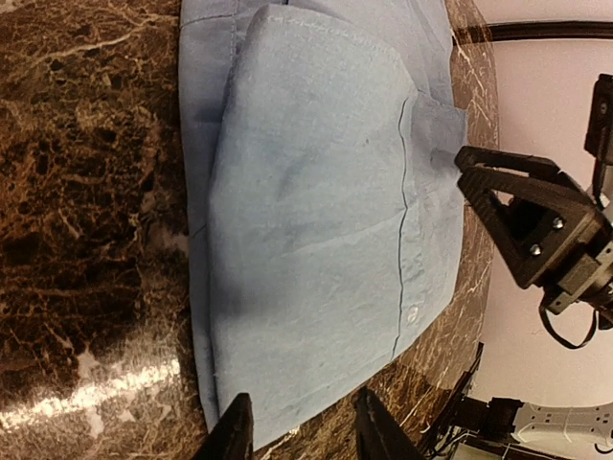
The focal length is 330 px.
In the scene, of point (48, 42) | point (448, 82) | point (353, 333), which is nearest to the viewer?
point (48, 42)

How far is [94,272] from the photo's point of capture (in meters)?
0.093

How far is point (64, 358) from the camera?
0.280ft

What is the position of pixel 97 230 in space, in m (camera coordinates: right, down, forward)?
(-0.065, 0.000, 0.092)

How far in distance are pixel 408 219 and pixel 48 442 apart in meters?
0.215

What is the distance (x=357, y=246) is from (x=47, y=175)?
0.134 metres

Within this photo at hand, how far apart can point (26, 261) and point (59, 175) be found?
28 mm

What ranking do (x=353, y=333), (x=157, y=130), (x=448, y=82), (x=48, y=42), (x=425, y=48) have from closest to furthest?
1. (x=48, y=42)
2. (x=157, y=130)
3. (x=353, y=333)
4. (x=425, y=48)
5. (x=448, y=82)

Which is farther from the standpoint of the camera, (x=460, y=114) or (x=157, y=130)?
(x=460, y=114)

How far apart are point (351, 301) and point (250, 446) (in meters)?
0.093

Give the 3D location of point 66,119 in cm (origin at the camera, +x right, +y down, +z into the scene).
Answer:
(-7.1, -3.4, 8.0)

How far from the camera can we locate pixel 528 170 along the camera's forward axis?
188 mm

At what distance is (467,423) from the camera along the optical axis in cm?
48.0

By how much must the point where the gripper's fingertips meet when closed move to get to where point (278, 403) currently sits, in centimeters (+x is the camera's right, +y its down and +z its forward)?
(-1.1, 2.4, 4.2)

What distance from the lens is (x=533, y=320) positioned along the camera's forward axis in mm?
589

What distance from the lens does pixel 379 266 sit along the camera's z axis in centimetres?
17.6

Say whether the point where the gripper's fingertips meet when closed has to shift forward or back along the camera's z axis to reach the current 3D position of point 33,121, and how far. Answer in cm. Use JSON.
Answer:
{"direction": "back", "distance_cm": 2.1}

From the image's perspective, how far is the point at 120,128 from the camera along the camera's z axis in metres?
0.093

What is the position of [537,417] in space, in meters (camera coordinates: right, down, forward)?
(0.393, 0.305, 0.378)

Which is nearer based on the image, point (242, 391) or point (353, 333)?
point (242, 391)

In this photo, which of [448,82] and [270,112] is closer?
[270,112]

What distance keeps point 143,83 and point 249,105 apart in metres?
0.041

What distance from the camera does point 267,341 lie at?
0.124 m

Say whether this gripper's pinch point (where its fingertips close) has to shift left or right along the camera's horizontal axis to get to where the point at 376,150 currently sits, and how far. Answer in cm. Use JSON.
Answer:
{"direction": "right", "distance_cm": 3.7}

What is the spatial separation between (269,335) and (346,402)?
137 millimetres

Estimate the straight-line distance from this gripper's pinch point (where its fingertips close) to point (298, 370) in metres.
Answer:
0.048

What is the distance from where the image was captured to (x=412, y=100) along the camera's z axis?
19.7 cm
